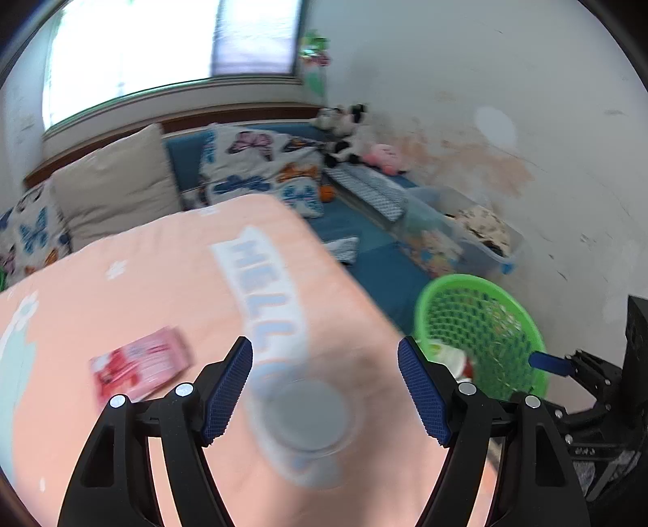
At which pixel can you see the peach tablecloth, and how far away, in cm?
(142,292), 28.6 cm

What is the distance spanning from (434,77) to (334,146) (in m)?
0.647

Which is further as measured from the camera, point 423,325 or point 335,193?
point 335,193

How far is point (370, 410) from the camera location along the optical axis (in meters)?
0.217

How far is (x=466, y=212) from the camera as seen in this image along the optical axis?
28.87 inches

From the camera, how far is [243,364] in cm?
10.1

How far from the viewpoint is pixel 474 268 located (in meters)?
0.660

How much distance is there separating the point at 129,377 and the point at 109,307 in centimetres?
14.7

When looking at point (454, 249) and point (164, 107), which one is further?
point (164, 107)

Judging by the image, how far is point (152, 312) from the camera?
266 mm

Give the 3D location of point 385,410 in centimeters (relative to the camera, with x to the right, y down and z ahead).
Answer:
(6.1, 13.3, 21.8)

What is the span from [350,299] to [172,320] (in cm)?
23.0

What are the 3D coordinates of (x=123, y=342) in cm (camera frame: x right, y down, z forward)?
(-24.5, 8.1, 22.4)

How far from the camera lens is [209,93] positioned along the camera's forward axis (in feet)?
4.073

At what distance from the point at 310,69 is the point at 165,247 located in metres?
1.456

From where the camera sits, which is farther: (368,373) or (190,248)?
(190,248)

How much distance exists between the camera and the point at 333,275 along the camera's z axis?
356 mm

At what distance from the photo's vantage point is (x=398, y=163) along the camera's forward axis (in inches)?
41.27

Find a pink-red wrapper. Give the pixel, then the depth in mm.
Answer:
[140, 365], 187 mm
